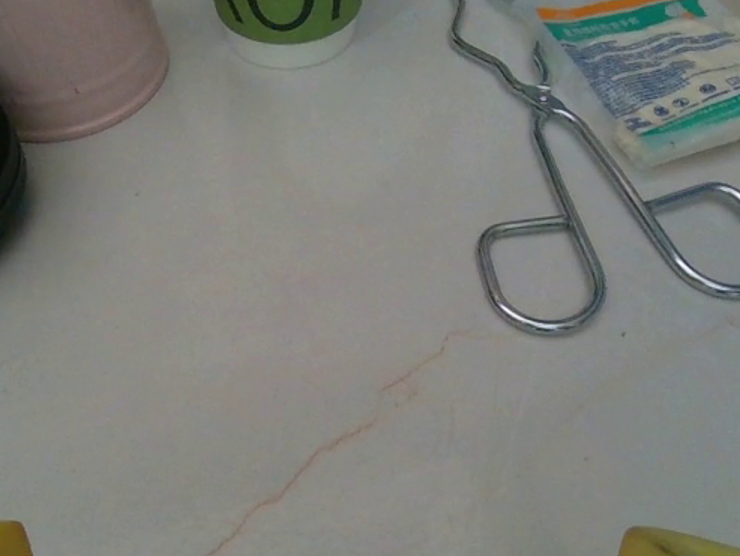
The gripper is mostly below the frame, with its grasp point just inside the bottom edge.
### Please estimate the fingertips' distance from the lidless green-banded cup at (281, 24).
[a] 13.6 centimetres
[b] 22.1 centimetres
b

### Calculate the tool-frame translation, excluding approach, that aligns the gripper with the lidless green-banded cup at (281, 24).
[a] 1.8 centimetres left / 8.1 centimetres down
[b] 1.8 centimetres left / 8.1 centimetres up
b

